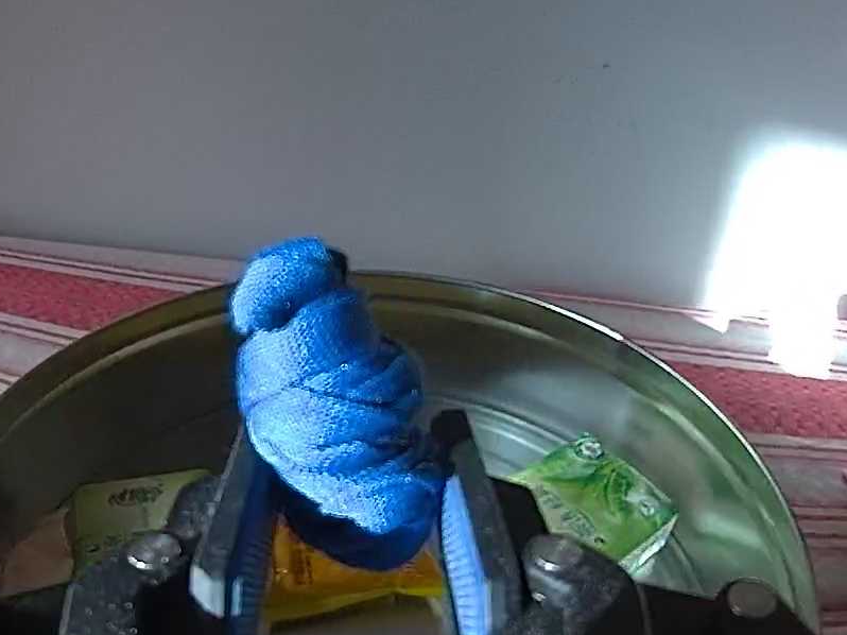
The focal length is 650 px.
What is the length of the blue cloth at column 329, row 395 at its widest or tallest, whichever is longer? Answer in a sentence. -> I'd guess 2.3 in.
Please work out how wide the blue cloth at column 329, row 395 is. Tell me briefly. -> Around 1.2 in across.
Camera distance of the blue cloth at column 329, row 395? Tell me briefly. -> Estimated at 3.9 in.
Now find how far the green sachet at column 588, row 492 is from the blue cloth at column 329, row 395. Answer in a sentence. -> My estimate is 5.8 in.
How far is the green sachet at column 588, row 492 from where the picture was taken? Tell me briefly. -> About 8.1 in.
